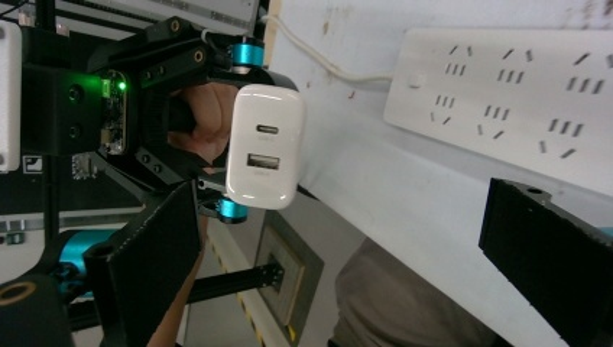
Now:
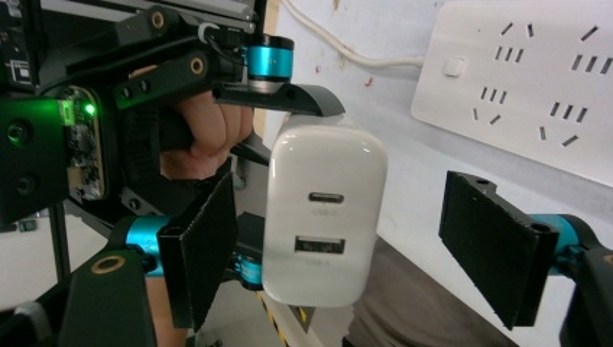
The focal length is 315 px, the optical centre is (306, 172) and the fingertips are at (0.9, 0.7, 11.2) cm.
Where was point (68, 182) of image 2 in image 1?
[100, 139]
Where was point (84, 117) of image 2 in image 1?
[117, 92]
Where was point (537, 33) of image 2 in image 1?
[474, 54]
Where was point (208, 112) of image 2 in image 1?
[208, 101]
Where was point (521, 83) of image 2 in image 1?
[464, 91]
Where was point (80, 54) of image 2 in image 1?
[119, 48]
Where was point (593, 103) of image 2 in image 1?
[512, 105]
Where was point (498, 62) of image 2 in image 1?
[447, 76]
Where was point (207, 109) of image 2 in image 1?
[207, 99]
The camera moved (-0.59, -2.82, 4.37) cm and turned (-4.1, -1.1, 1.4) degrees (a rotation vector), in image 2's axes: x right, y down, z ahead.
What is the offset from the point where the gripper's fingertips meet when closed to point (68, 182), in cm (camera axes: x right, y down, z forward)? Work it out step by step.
Match in image 1: (100, 139)
Lens distortion: small
Without the rotation = (100, 139) rotated by (4.1, 1.1, -1.4) degrees = (106, 122)
Parallax in y = 122 − 182 = -60 px
Pixels from centre = 122 − 172 = -50 px
Depth = (focal length × move down − pixels from centre × move ahead) / parallax = (315 × (-2.82) − (-50) × 4.37) / (-60) = (-888.3 − (-218.5)) / (-60) = -669.8 / (-60) = 11.2 cm
Right of the camera = (x − centre x) × depth / focal length = (68 − 306) × 11.2 / 315 = -8.5 cm
Down from the camera = (y − centre y) × depth / focal length = (182 − 172) × 11.2 / 315 = 0.4 cm
Offset = (right, down, depth) − fingertips = (-8.5, 0.4, 11.2) − (0.9, 0.7, 11.2) = (-9.4, -0.3, 0.0) cm
If I closed now, would that point be between the fingertips? no
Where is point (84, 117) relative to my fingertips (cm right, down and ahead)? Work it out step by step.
Match in image 1: (117, 92)
Lens distortion: small
Without the rotation = (117, 92) rotated by (4.1, 1.1, -1.4) degrees = (119, 73)
Parallax in y = 73 − 117 = -44 px
Pixels from centre = 73 − 172 = -99 px
Depth = (focal length × move down − pixels from centre × move ahead) / parallax = (315 × (-2.82) − (-99) × 4.37) / (-44) = (-888.3 − (-432.63)) / (-44) = -455.67 / (-44) = 10.4 cm
Right of the camera = (x − centre x) × depth / focal length = (84 − 306) × 10.4 / 315 = -7.3 cm
Down from the camera = (y − centre y) × depth / focal length = (117 − 172) × 10.4 / 315 = -1.8 cm
Offset = (right, down, depth) − fingertips = (-7.3, -1.8, 10.4) − (0.9, 0.7, 11.2) = (-8.2, -2.5, -0.8) cm
If I closed now, would that point be between the fingertips? no
